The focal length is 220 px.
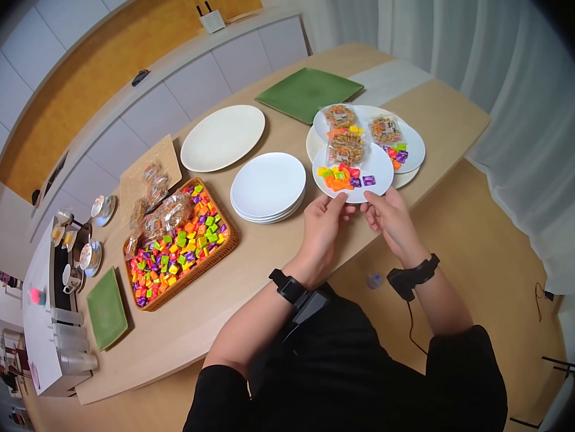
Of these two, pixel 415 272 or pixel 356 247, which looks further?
pixel 356 247

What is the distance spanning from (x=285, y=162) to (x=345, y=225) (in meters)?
0.195

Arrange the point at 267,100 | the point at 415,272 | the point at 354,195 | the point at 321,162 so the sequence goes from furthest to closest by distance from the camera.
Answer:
the point at 267,100 > the point at 321,162 > the point at 354,195 > the point at 415,272

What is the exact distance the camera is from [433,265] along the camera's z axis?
333 mm

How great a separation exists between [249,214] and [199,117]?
0.637 meters

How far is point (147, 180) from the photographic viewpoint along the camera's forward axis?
2.199ft

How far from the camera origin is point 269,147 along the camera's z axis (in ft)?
2.031

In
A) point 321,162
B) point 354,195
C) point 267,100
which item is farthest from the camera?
point 267,100

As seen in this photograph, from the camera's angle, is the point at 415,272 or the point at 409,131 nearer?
the point at 415,272

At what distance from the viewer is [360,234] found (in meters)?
0.461

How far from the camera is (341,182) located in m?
0.436

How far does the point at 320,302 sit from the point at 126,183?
0.828 metres

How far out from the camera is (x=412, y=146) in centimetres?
48.3

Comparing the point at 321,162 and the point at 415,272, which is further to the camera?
the point at 321,162

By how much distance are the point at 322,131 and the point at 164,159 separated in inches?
22.48

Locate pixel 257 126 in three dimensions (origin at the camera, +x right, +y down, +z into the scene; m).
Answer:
(-0.088, -0.273, 0.629)

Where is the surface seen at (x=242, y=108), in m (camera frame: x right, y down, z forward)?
(-0.146, -0.361, 0.670)

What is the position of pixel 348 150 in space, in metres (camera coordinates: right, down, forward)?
(0.133, -0.142, 0.453)

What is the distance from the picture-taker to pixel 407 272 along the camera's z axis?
35.2 cm

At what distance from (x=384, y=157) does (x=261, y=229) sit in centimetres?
32.8

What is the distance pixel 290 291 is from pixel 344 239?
170mm

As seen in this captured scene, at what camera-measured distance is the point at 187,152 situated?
0.675 meters

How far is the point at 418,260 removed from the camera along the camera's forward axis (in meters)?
0.342
